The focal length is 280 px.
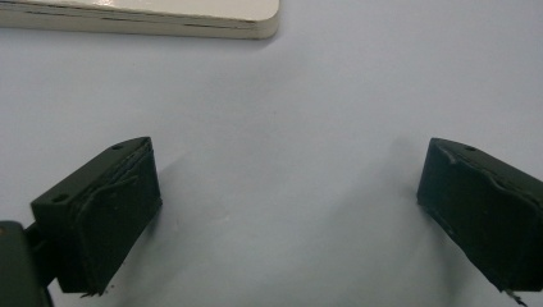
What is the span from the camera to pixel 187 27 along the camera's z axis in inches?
4.69

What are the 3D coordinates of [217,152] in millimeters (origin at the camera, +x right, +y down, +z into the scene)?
(-20, 0, 102)

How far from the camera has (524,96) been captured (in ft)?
0.375

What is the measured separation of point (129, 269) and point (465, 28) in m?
0.172

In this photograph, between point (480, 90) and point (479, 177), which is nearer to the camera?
point (479, 177)

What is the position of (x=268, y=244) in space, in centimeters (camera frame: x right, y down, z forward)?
(-0.1, 3.0, 8.9)

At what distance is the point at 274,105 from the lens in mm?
111

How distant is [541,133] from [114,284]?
0.531 feet

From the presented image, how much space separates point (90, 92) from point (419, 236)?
0.135 meters

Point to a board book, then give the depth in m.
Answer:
(146, 19), 0.116 m

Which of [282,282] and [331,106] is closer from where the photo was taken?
[282,282]

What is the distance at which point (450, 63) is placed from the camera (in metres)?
0.121

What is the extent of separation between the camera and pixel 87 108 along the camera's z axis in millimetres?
110

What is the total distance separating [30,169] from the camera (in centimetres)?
9.9

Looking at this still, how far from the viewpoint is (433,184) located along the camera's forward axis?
8.1 centimetres

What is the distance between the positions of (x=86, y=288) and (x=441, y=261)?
0.098 meters

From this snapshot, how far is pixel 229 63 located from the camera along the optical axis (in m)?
0.119

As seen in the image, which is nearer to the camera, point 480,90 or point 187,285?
point 187,285
